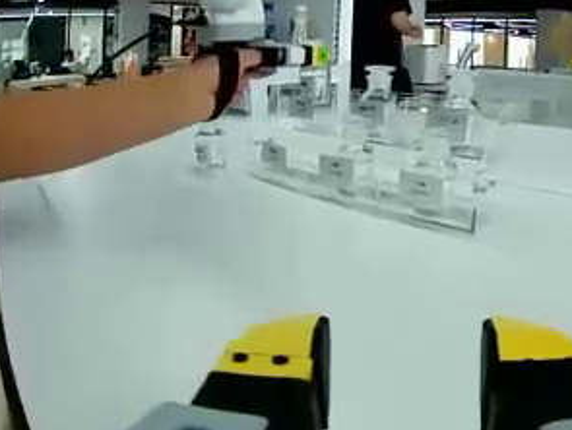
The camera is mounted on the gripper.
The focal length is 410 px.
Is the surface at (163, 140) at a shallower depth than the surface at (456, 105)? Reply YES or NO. NO.
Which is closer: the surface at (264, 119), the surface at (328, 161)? surface at (328, 161)
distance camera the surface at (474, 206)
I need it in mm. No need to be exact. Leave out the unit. 362
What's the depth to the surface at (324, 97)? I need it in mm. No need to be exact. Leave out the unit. 539
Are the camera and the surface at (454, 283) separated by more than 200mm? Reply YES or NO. YES.
